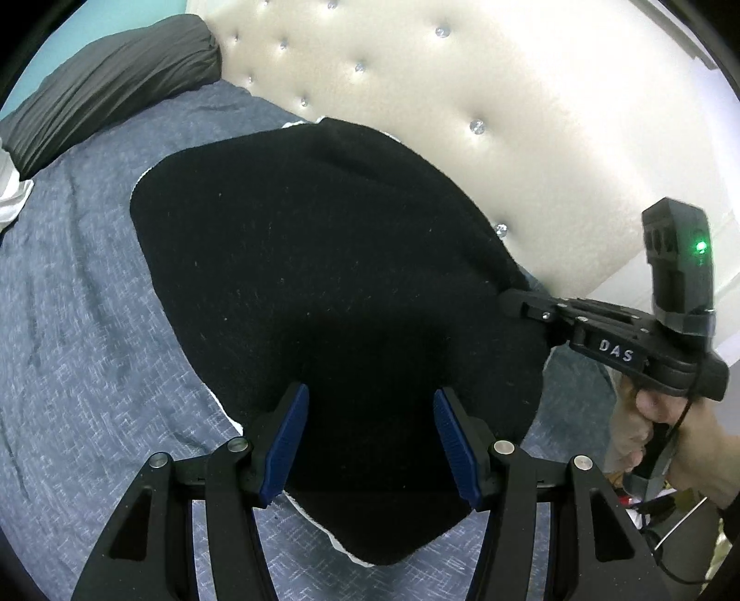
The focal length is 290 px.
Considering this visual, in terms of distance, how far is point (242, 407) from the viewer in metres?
0.118

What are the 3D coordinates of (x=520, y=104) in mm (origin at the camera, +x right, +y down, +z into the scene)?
(165, -233, 221)

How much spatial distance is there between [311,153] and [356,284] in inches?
4.57

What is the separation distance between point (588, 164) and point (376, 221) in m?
0.262

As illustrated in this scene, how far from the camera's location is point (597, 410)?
28.1 cm

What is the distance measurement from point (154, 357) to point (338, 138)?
0.244 metres

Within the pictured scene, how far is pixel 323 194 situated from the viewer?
0.167 metres

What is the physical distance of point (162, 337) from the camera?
20.6cm

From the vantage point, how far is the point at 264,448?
0.070 metres

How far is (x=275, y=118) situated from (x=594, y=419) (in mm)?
686

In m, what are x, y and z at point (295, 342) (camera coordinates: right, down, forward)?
(-0.036, 0.013, 0.129)

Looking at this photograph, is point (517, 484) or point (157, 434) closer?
point (517, 484)

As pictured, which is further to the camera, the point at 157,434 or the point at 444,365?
the point at 157,434

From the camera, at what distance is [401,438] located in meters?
0.119

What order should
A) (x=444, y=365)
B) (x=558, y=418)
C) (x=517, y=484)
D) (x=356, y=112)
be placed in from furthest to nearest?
(x=356, y=112) → (x=558, y=418) → (x=444, y=365) → (x=517, y=484)

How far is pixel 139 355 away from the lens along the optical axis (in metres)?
0.191

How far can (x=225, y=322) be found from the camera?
12.8cm

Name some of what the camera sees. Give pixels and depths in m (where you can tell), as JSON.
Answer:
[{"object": "black folded garment", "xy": [323, 286], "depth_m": 0.143}, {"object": "cream tufted headboard", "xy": [485, 92], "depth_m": 0.236}, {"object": "blue-grey bedspread", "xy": [78, 351]}]
